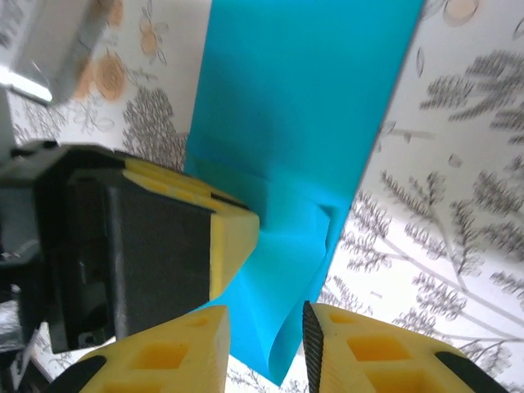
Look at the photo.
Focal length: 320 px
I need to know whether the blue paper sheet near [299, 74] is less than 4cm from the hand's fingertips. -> no
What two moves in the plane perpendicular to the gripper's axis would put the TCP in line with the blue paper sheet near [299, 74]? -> right by 1.4cm / up by 6.2cm
